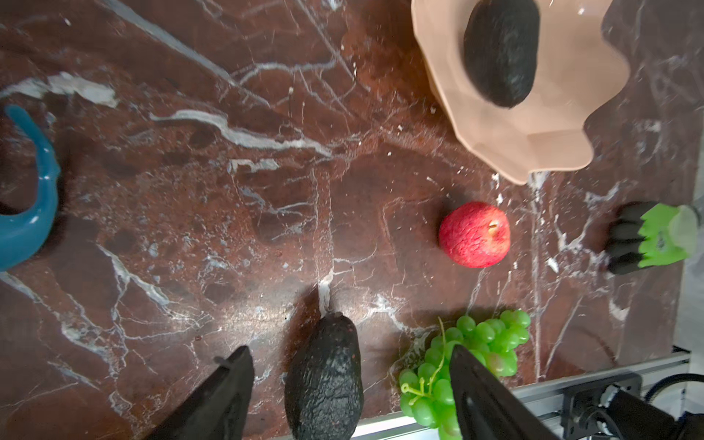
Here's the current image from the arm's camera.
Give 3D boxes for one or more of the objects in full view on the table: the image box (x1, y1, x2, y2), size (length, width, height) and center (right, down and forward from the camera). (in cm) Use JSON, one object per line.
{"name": "red apple", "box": [439, 202, 510, 268], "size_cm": [5.3, 4.8, 5.2], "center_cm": [10.8, 1.1, 23.6]}

